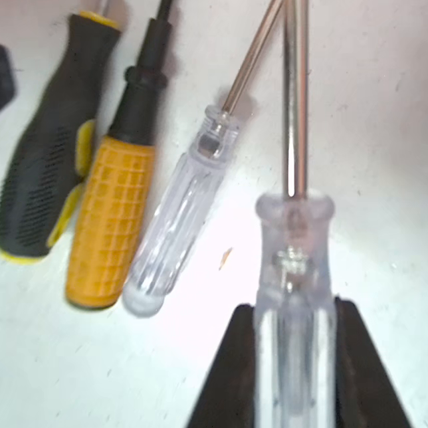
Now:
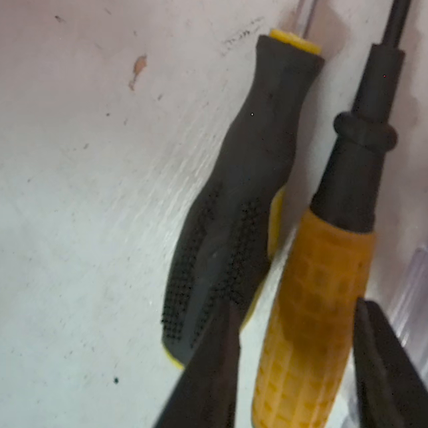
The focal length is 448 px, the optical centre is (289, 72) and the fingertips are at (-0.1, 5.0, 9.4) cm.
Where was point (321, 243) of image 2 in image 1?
[109, 152]
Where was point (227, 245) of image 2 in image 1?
[42, 159]
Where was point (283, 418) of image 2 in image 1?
[82, 281]
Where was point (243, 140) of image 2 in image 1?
[57, 87]
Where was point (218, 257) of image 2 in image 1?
[35, 168]
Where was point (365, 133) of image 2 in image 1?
[145, 77]
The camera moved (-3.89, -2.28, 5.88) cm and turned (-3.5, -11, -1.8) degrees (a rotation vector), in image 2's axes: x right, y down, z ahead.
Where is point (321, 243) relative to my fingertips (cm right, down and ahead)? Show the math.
In image 1: (109, 152)
Lens distortion: small
With the camera's turn undone = (109, 152) rotated by (3.5, 11, 1.8) degrees = (202, 116)
Disparity in y = 116 − 243 = -127 px
Pixels from centre = 116 − 72 = 44 px
Depth = (focal length × move down − pixels from centre × move ahead) / disparity = (448 × (-2.28) − 44 × 5.88) / (-127) = (-1021.44 − 258.72) / (-127) = -1280.16 / (-127) = 10.1 cm
Right of the camera ≈ 0.7 cm
Down from the camera ≈ 3.6 cm
From the fingertips = (right, down, depth) − fingertips = (0.7, 3.6, 10.1) − (-0.1, 5.0, 9.4) = (0.8, -1.4, 0.7) cm
Between the fingers? maybe
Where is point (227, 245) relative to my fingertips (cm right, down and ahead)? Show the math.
In image 1: (42, 159)
Lens distortion: small
With the camera's turn undone = (42, 159) rotated by (3.5, 11, 1.8) degrees = (144, 119)
Disparity in y = 119 − 245 = -126 px
Pixels from centre = 119 − 72 = 47 px
Depth = (focal length × move down − pixels from centre × move ahead) / disparity = (448 × (-2.28) − 47 × 5.88) / (-126) = (-1021.44 − 276.36) / (-126) = -1297.8 / (-126) = 10.3 cm
Right of the camera ≈ -1.4 cm
Down from the camera ≈ 3.7 cm
From the fingertips = (right, down, depth) − fingertips = (-1.4, 3.7, 10.3) − (-0.1, 5.0, 9.4) = (-1.3, -1.3, 0.9) cm
Between the fingers? maybe
